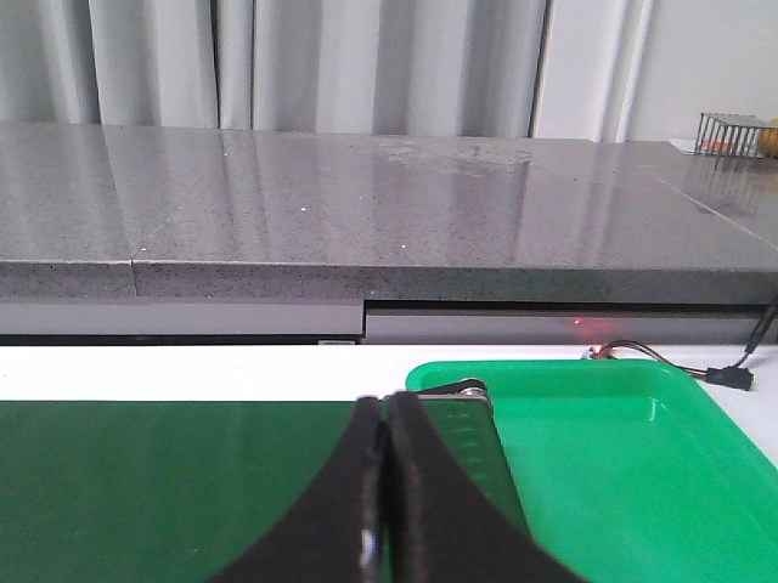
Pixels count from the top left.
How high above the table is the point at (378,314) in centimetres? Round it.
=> It's 3 centimetres up.
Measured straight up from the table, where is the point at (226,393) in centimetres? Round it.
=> It's 0 centimetres up.
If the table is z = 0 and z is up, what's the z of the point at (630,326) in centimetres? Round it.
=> Its height is 2 centimetres.
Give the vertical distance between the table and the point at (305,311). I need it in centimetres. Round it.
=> It's 3 centimetres up.
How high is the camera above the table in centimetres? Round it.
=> The camera is at 34 centimetres.
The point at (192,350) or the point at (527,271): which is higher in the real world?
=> It's the point at (527,271).
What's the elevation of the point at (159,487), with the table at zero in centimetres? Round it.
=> Its height is 7 centimetres.
